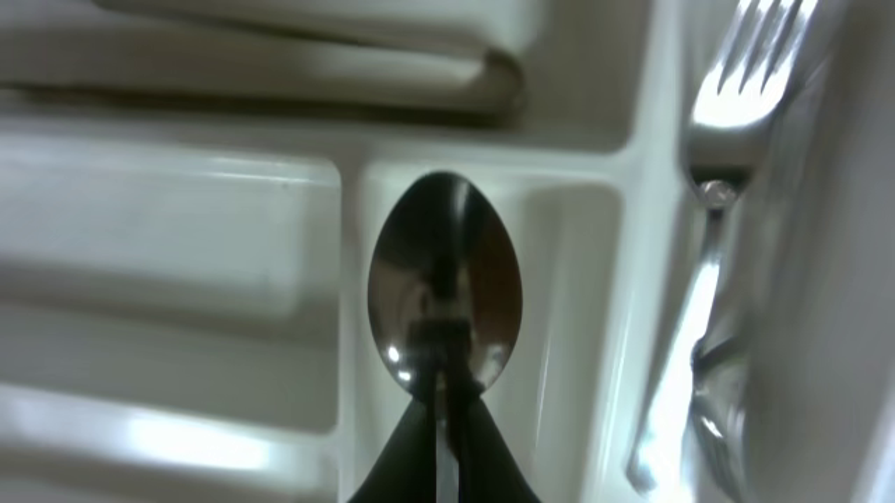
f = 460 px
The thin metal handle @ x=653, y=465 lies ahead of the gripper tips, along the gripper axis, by 2.6 inches.
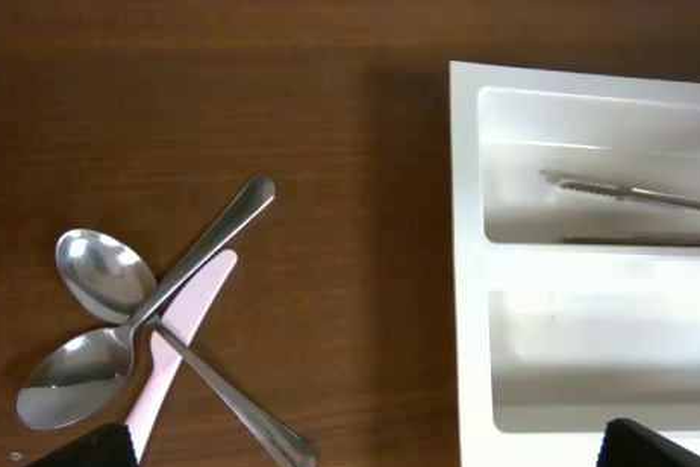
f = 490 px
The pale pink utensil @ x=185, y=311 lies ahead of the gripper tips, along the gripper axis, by 7.1 inches.
